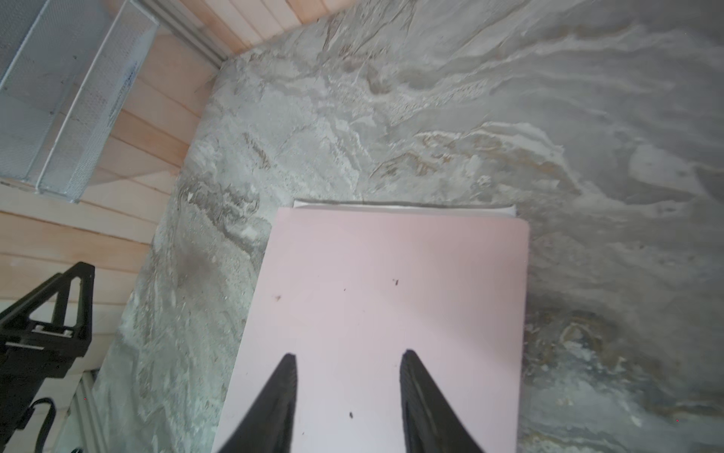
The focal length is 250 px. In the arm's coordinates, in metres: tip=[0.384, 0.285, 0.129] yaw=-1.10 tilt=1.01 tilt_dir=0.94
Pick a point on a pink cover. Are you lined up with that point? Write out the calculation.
Pink cover: pixel (373, 285)
Where the gripper would land if lowered straight down: (428, 351)
Offset right in the image ≈ -0.041 m
Offset up in the image ≈ 0.045 m
Image right, in the arm's axes = (cos(yaw), sin(yaw)) = (cos(-1.10), sin(-1.10)) = (0.454, -0.891)
Image up, in the arm's axes = (-sin(yaw), cos(yaw)) = (0.891, 0.454)
Move = offset right × image right + offset up × image up = -0.041 × (0.454, -0.891) + 0.045 × (0.891, 0.454) = (0.021, 0.057) m
Target = tip + move = (0.384, 0.285) + (0.021, 0.057) = (0.405, 0.342) m
Length of the move = √(0.021² + 0.057²) = 0.061 m
Lined up (within 0.02 m)? 0.061 ≥ 0.02, so no
